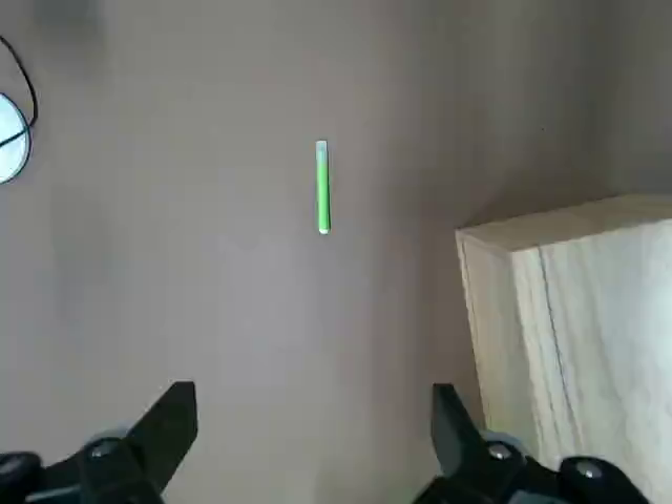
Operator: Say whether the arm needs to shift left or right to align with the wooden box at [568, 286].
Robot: Right
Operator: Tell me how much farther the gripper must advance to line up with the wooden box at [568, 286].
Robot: Roughly 26.0 centimeters
